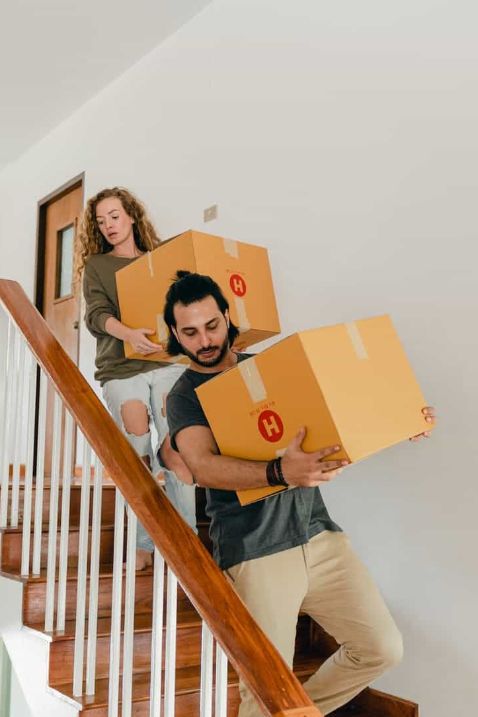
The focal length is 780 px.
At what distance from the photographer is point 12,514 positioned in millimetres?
2562

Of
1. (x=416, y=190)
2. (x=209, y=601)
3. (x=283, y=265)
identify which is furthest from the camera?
(x=283, y=265)

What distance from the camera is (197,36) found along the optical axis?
3.94 metres

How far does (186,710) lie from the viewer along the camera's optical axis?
7.42 ft

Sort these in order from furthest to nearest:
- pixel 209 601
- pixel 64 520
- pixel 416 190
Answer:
1. pixel 416 190
2. pixel 64 520
3. pixel 209 601

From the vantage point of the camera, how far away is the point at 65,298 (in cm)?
525

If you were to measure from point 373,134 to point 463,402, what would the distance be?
107cm

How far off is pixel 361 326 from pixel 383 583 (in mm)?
1196

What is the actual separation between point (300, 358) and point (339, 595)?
0.63m

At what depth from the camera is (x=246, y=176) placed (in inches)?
137

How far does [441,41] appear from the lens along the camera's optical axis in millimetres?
2620

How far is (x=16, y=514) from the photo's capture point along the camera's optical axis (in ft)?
8.42

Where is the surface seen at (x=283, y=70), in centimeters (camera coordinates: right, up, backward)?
(19, 122, -334)

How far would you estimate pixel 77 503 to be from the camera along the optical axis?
2.89m

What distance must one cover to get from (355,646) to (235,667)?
501mm

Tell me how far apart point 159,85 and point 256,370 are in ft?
9.73

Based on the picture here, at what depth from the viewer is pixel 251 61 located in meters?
3.53

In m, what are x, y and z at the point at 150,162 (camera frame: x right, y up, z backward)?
(-0.48, 1.06, -4.24)

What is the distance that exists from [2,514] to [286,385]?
4.43 feet

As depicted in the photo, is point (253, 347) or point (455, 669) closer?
point (455, 669)

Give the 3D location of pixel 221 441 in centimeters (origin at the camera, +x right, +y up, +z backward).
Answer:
(-4, -20, -183)

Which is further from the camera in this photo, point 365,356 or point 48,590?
point 48,590

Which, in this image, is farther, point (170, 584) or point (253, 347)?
point (253, 347)
